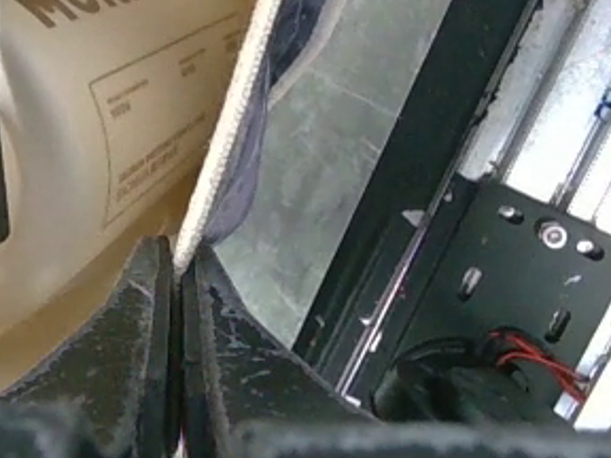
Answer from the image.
The scene depth at point (425, 9) is 370mm.
Point (421, 213) is at a depth of 397mm.
The estimated distance from point (77, 355) to point (425, 9) is 309mm.
